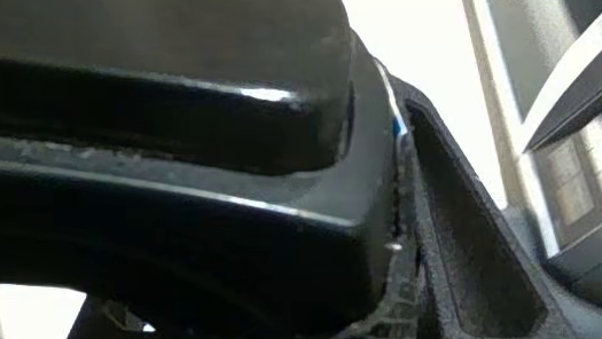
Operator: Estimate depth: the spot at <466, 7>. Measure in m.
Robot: 0.749 m
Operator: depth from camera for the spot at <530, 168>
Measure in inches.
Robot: 21.8 in
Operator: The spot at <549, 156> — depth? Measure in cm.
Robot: 54.2 cm
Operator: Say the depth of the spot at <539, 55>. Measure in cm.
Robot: 60.1 cm
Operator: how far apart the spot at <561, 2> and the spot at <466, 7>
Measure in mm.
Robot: 154 mm
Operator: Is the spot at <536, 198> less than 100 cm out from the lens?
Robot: yes
